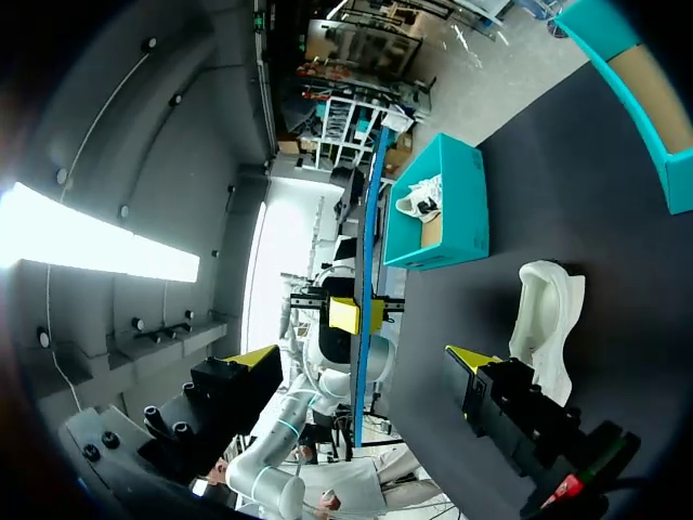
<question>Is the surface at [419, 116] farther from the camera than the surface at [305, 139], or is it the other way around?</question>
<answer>the surface at [305, 139]</answer>
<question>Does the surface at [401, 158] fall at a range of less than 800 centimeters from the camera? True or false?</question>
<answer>true</answer>
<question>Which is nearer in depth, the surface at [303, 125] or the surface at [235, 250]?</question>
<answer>the surface at [303, 125]</answer>
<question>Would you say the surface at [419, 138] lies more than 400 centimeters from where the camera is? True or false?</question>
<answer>false</answer>
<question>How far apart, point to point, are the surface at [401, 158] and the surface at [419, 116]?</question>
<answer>81 centimeters</answer>
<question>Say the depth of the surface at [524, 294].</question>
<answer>27 centimeters</answer>
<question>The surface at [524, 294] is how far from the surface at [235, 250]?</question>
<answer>509 centimeters</answer>
